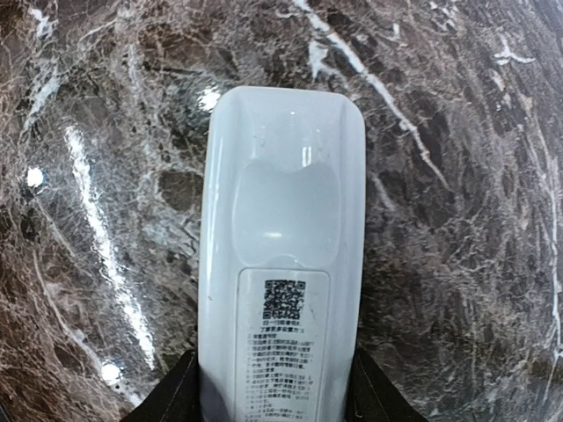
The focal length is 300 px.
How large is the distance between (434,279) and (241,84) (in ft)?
0.398

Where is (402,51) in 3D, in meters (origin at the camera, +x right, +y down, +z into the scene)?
(0.067, -0.083, 0.132)

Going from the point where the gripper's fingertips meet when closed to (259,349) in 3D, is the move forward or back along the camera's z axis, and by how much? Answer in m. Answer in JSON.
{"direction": "back", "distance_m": 0.018}

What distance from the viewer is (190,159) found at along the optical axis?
109mm

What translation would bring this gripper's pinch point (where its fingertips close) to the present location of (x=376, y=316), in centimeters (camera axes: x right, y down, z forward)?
(4.3, -0.7, 2.4)

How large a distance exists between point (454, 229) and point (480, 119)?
0.070 m

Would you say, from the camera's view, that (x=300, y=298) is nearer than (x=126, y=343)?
Yes

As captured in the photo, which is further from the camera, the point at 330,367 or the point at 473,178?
the point at 473,178

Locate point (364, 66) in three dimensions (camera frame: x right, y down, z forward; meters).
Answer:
(0.043, -0.069, 0.127)

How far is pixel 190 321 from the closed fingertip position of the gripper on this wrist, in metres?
0.035

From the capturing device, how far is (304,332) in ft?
0.251

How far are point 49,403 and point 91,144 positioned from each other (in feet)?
0.377

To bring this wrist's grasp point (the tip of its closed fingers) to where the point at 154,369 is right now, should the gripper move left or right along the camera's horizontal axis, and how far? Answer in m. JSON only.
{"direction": "left", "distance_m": 0.047}

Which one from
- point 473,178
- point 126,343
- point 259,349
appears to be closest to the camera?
point 259,349

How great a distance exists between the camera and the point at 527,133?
0.149 meters

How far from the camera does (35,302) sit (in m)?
0.093

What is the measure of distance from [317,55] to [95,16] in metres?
0.108

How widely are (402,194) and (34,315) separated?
16.6 centimetres

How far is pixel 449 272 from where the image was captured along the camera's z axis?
0.416 feet

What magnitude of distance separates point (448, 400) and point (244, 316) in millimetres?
136

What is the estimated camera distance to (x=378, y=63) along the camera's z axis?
0.128 metres

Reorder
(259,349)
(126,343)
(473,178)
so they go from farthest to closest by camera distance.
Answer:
(473,178) → (126,343) → (259,349)

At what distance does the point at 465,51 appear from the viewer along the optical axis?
143 millimetres

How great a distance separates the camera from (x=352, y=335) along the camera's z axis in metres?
0.080

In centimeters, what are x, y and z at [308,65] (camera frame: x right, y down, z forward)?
(1.5, -6.4, 12.1)

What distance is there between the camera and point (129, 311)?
0.101 m

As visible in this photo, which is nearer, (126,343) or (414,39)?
(126,343)
